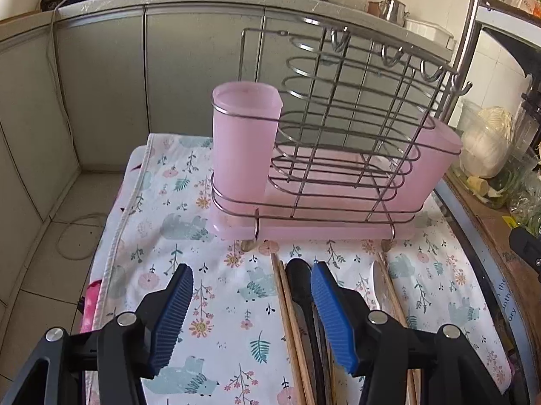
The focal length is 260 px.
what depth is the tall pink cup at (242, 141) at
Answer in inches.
8.5 inches
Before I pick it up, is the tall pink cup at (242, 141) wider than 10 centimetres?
No
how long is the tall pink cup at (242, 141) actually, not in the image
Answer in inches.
4.7 inches
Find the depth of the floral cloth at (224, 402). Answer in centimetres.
17.7 centimetres
